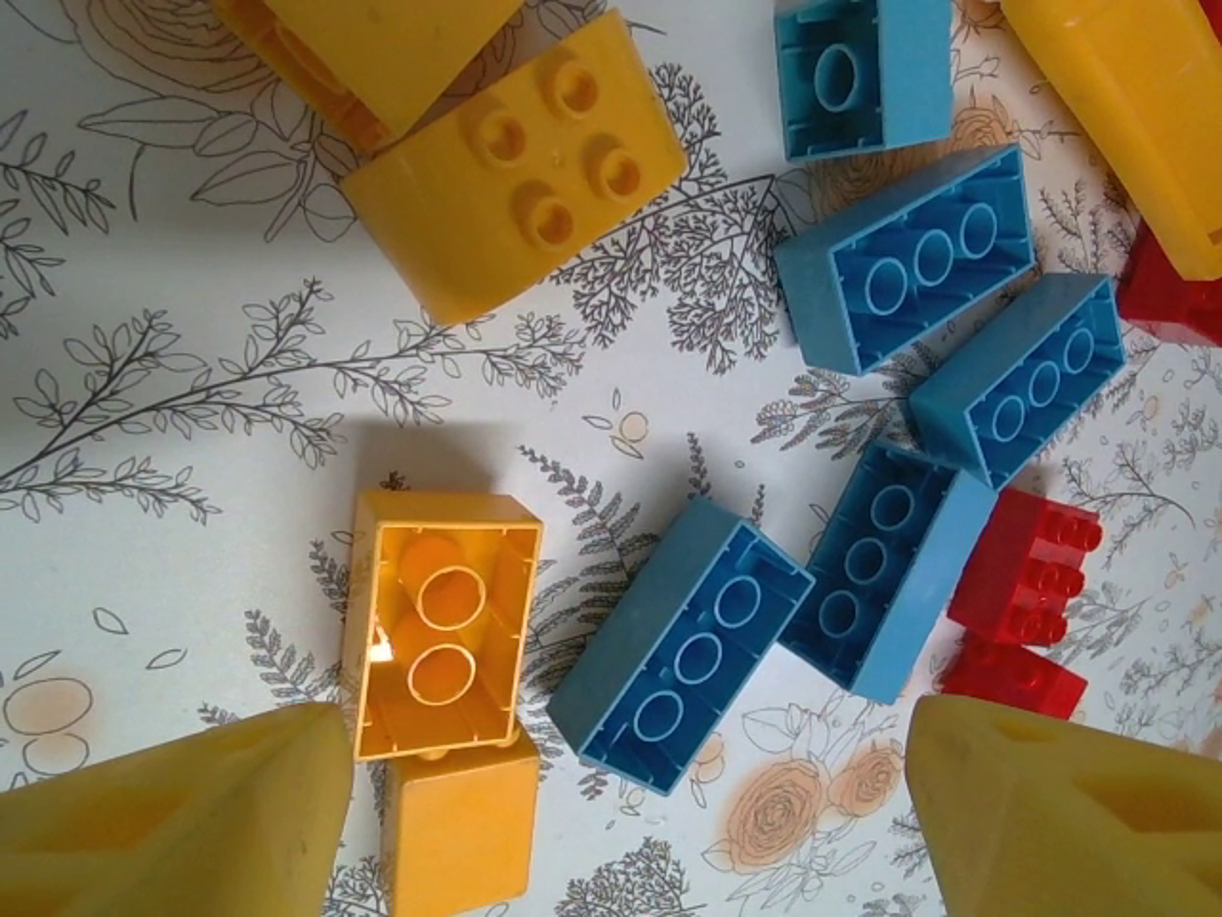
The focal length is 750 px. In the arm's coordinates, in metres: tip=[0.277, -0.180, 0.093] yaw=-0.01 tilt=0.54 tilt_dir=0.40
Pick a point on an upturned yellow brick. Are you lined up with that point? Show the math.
Upturned yellow brick: at (443, 619)
Spot straight below the gripper: (483, 575)
Gap right in the image ≈ -0.008 m
Gap up in the image ≈ -0.007 m
Image right, in the arm's axes = (cos(yaw), sin(yaw)) = (cos(-0.01), sin(-0.01)) = (1.000, -0.010)
Image up, in the arm's axes = (-sin(yaw), cos(yaw)) = (0.010, 1.000)
Move = gap right × image right + gap up × image up = -0.008 × (1.000, -0.010) + (-0.007) × (0.010, 1.000) = (-0.008, -0.007) m
New position = tip + move = (0.277, -0.180) + (-0.008, -0.007) = (0.269, -0.187) m
Distance to move = √((-0.008)² + (-0.007)²) = 0.011 m
Lined up (within 0.02 m)? 0.011 < 0.02, so yes
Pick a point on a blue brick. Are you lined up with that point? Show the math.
Blue brick: at (682, 644)
Spot straight below the gripper: (483, 575)
Gap right in the image ≈ 0.045 m
Gap up in the image ≈ -0.027 m
Image right, in the arm's axes = (cos(yaw), sin(yaw)) = (cos(-0.01), sin(-0.01)) = (1.000, -0.010)
Image up, in the arm's axes = (-sin(yaw), cos(yaw)) = (0.010, 1.000)
Move = gap right × image right + gap up × image up = 0.045 × (1.000, -0.010) + (-0.027) × (0.010, 1.000) = (0.045, -0.027) m
New position = tip + move = (0.277, -0.180) + (0.045, -0.027) = (0.322, -0.207) m
Distance to move = √(0.045² + (-0.027)²) = 0.052 m
Lined up (within 0.02 m)? 0.052 ≥ 0.02, so no
